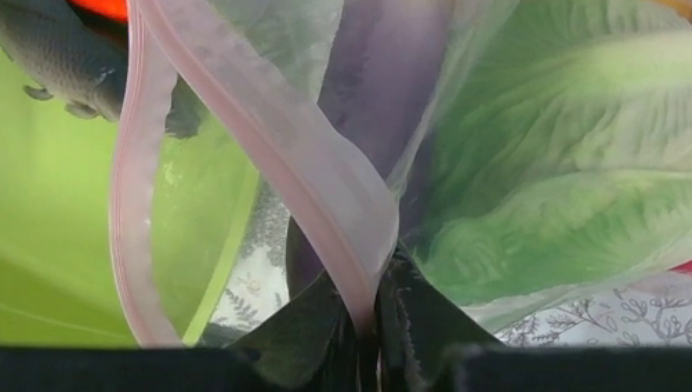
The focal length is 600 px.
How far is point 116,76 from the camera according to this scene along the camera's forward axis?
1.140 ft

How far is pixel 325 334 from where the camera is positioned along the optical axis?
0.084m

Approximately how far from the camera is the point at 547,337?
38.4 centimetres

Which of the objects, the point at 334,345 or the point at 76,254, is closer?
the point at 334,345

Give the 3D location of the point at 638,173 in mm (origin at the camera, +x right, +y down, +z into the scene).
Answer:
(108, -8, 213)

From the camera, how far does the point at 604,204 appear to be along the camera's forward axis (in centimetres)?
21.2

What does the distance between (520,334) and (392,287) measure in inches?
12.27

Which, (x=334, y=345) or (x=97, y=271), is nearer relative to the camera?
(x=334, y=345)

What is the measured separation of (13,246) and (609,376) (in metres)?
0.500

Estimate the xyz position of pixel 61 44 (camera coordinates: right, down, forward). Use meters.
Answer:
(-0.165, -0.088, 0.350)

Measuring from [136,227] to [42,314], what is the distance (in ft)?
0.951

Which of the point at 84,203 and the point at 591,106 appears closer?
the point at 591,106

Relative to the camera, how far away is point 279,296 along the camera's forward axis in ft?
1.382

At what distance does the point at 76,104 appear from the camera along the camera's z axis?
37.3 cm

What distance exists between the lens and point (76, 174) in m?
0.425

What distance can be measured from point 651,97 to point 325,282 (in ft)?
0.559

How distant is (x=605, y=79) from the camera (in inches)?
8.62

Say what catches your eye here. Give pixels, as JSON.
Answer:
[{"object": "purple eggplant", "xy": [392, 37]}, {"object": "pinkish zipper", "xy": [241, 106]}]
